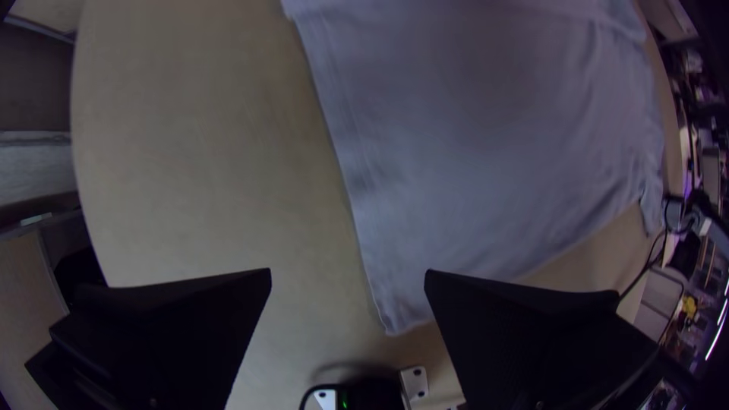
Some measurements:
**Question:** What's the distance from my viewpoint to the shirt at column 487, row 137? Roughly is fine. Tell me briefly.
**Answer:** 19 centimetres or so.

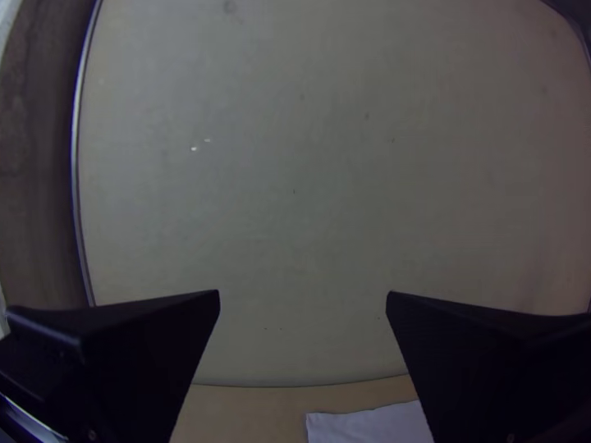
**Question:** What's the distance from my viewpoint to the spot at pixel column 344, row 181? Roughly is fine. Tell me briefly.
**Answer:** 48 centimetres or so.

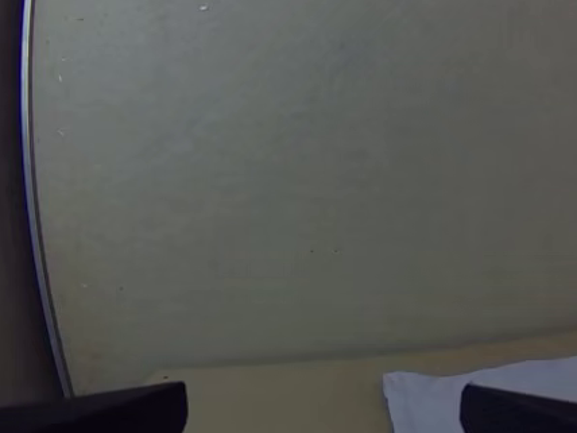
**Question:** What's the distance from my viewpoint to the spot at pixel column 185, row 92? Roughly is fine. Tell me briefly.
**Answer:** 58 centimetres or so.

